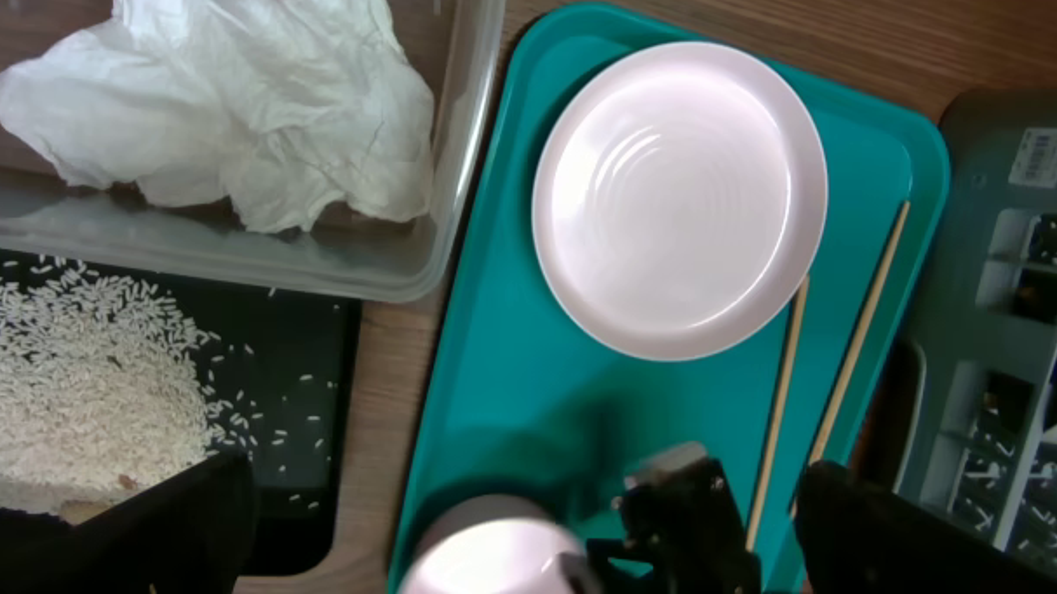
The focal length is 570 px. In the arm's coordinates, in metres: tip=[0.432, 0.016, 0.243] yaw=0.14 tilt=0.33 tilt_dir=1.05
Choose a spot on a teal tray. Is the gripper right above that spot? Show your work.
Teal tray: pixel (549, 413)
Going straight down, the gripper lands at: (440, 259)
Offset right in the image ≈ 0.067 m
Offset up in the image ≈ -0.103 m
Image right, in the arm's axes = (cos(yaw), sin(yaw)) = (cos(0.14), sin(0.14)) = (0.990, 0.140)
Image up, in the arm's axes = (-sin(yaw), cos(yaw)) = (-0.140, 0.990)
Move = offset right · image right + offset up · image up = 0.067 · (0.990, 0.140) + (-0.103) · (-0.140, 0.990) = (0.081, -0.093) m
Goal = tip + move = (0.432, 0.016) + (0.081, -0.093) = (0.513, -0.077) m
Distance to move = √(0.081² + (-0.093)²) = 0.123 m
Lined up (within 0.02 m)? 0.123 ≥ 0.02, so no
